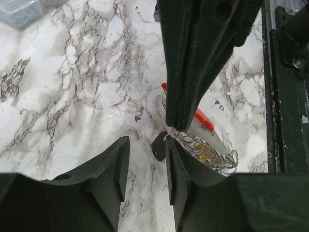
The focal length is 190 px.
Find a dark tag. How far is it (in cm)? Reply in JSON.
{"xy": [158, 145], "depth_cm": 24.7}
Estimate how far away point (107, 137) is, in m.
0.242
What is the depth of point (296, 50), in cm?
41.1
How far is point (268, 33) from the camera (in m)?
0.431
